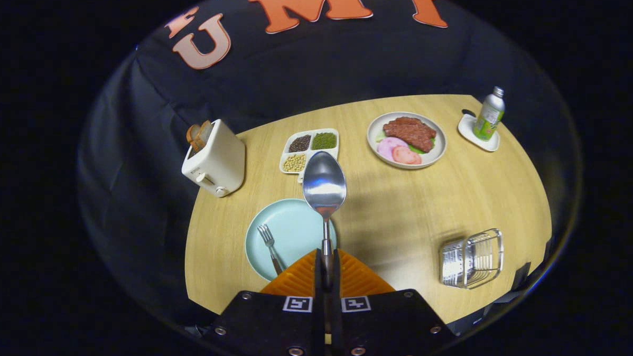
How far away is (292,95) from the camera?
62.3 centimetres

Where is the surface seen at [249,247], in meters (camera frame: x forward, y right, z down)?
(0.335, -0.152, 0.174)

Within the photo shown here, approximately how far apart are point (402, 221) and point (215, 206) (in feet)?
1.706

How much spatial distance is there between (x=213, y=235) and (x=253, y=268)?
210 mm

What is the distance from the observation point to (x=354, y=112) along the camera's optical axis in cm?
54.7

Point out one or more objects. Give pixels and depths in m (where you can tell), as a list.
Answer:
- wire cutlery holder [472, 258]
- cream toaster [215, 157]: 0.400 m
- metal spoon [325, 184]: 0.146 m
- metal fork [269, 243]: 0.344 m
- bottle [488, 114]
- pale blue plate [291, 224]: 0.362 m

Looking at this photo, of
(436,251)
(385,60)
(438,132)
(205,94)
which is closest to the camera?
(436,251)

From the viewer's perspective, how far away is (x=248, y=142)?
2.097 feet

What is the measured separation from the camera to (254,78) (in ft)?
1.784

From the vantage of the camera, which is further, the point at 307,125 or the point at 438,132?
the point at 307,125

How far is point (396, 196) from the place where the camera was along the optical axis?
0.334m

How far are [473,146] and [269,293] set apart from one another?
0.543 meters

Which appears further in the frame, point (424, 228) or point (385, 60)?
point (385, 60)

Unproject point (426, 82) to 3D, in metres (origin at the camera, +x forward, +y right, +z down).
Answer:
(0.466, 0.414, -0.431)

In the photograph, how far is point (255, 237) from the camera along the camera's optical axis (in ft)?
1.168

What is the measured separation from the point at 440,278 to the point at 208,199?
2.218ft

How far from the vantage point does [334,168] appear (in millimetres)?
149

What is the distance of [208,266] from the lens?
0.358m
